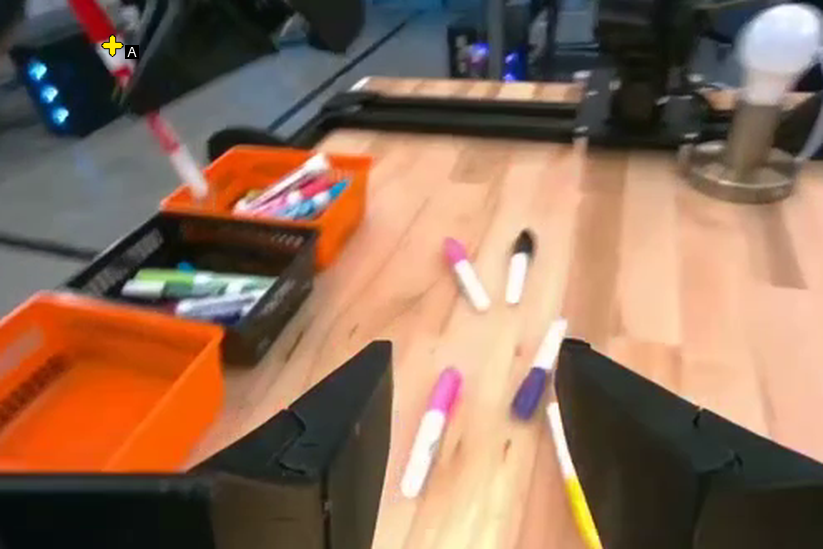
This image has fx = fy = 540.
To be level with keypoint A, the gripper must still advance 0.185 metres.
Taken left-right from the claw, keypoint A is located 0.165 metres left.
